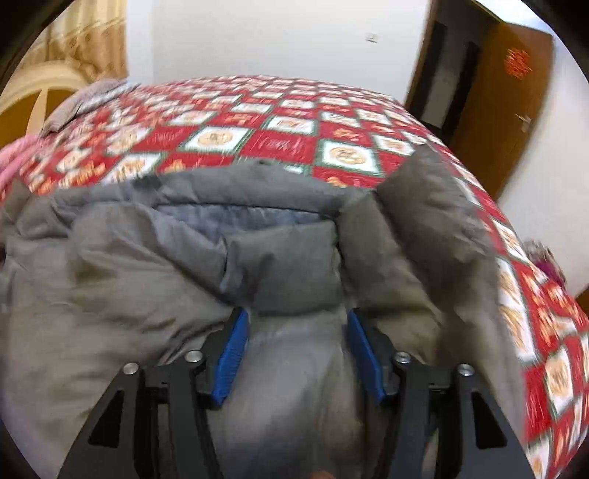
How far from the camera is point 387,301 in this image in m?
0.10

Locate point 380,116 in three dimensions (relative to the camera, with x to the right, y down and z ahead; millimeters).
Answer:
(214, -348, 473)

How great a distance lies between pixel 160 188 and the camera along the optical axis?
0.12 meters

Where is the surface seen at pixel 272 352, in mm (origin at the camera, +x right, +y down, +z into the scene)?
(-11, 44, 94)

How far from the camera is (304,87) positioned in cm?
67.4

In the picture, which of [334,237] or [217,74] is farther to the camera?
[217,74]

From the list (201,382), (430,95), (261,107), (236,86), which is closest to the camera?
(201,382)

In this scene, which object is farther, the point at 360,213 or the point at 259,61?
the point at 259,61

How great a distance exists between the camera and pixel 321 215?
13.0cm

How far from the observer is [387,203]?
11.5cm

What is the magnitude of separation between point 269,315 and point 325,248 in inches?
1.84

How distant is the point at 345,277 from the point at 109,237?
0.14 meters

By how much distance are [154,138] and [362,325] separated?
1.272 feet

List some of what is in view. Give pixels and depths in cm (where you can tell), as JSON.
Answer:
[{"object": "jacket", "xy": [129, 258], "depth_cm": 9.6}, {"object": "brown door", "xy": [508, 111]}]

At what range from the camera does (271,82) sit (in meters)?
0.70

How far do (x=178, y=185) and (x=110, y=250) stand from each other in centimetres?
5.7

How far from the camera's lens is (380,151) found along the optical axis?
31.5cm

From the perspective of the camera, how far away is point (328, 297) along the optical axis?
0.383 ft
